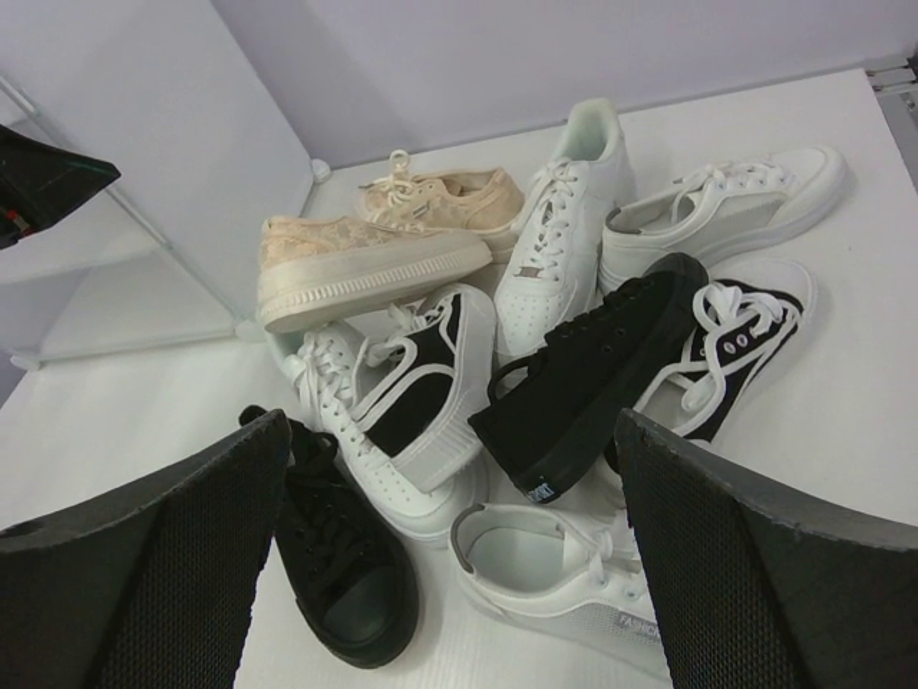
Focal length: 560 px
Query: A crop window is centered on the white shoe at pixel [727, 208]. To re-center it on the beige shoe at pixel [346, 266], which way should it slide, right or left?
Result: left
Query: To give the black shoe at pixel [346, 563] more sideways clearance from the white shoe at pixel [727, 208], which way should the black shoe at pixel [346, 563] be slid in the image, right or left?
Result: left
Query: Suppose the image is a map with north at the top. Is the beige shoe at pixel [346, 266] north of the black shoe at pixel [346, 563]?
Result: yes
